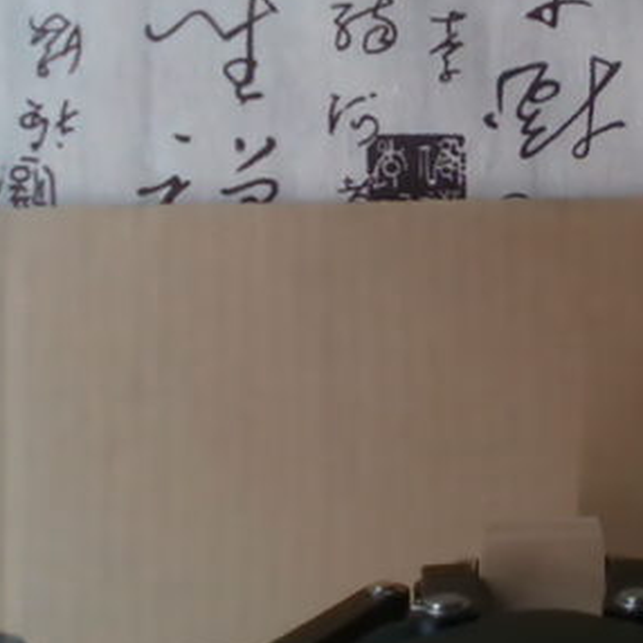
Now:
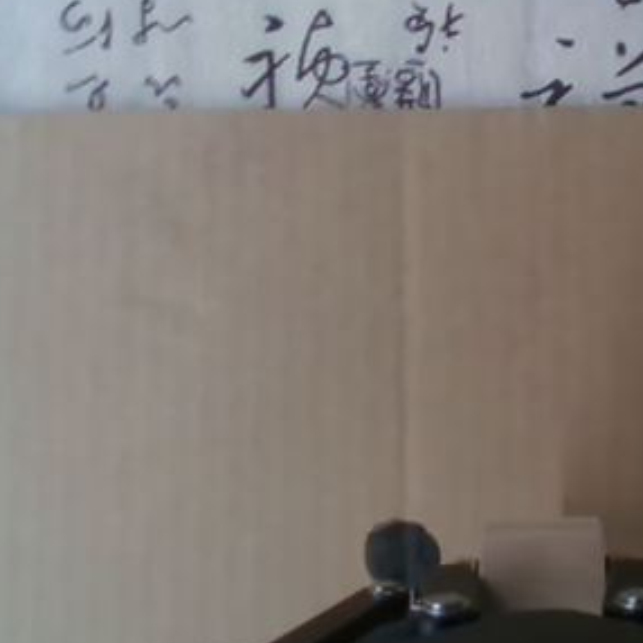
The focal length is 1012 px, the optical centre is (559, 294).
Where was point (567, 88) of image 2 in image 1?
[185, 185]
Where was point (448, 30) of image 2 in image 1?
[63, 126]
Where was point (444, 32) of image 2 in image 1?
[58, 129]
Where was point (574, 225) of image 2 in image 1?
[184, 324]
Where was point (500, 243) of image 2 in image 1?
[108, 343]
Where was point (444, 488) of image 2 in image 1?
[45, 592]
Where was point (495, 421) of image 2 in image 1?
[99, 523]
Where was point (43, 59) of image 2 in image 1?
out of view
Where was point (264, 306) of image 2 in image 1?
out of view
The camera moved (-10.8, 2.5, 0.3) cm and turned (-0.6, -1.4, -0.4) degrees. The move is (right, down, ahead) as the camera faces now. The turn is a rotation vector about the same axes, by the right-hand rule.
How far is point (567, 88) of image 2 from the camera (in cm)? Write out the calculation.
Match in image 1: (185, 185)
Lens distortion: small
Corrected for the turn = (185, 185) rotated by (0.6, 1.4, 0.4) degrees = (213, 173)
Disparity in x = 213 - 567 = -354 px
Pixels from centre = 213 - 559 = -346 px
Depth = (focal length * move right - pixels from centre * move ahead) / disparity = (1012 * (-10.8) - (-346) * 0.3) / (-354) = (-10929.6 - (-103.8)) / (-354) = -10825.8 / (-354) = 30.6 cm
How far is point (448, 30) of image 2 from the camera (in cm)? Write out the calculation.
Match in image 1: (63, 126)
Lens distortion: small
Corrected for the turn = (63, 126) rotated by (0.6, 1.4, 0.4) degrees = (94, 114)
Disparity in x = 94 - 448 = -354 px
Pixels from centre = 94 - 559 = -465 px
Depth = (focal length * move right - pixels from centre * move ahead) / disparity = (1012 * (-10.8) - (-465) * 0.3) / (-354) = (-10929.6 - (-139.5)) / (-354) = -10790.1 / (-354) = 30.5 cm
